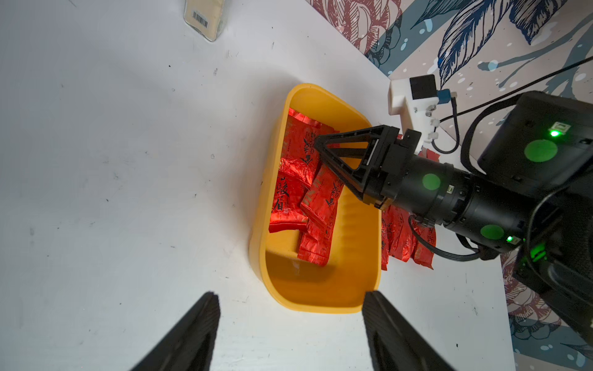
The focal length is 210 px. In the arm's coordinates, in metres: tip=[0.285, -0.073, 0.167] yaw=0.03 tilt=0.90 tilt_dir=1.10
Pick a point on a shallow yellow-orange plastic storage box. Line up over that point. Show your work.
Shallow yellow-orange plastic storage box: at (357, 229)
Spot straight below the gripper: (216, 269)
Error right in the picture ≈ 0.179 m
Error up in the picture ≈ 0.044 m
Picture right, in the arm's axes = (cos(yaw), sin(yaw)) = (cos(0.03), sin(0.03)) = (1.000, 0.030)
Picture up, in the arm's axes = (-sin(yaw), cos(yaw)) = (-0.030, 1.000)
Move = error right × picture right + error up × picture up = 0.179 × (1.000, 0.030) + 0.044 × (-0.030, 1.000) = (0.178, 0.049) m
Goal = tip + move = (0.285, -0.073) + (0.178, 0.049) = (0.463, -0.024) m
Distance to move = √(0.178² + 0.049²) = 0.185 m
Lined up already (within 0.02 m)? 0.185 ≥ 0.02, so no
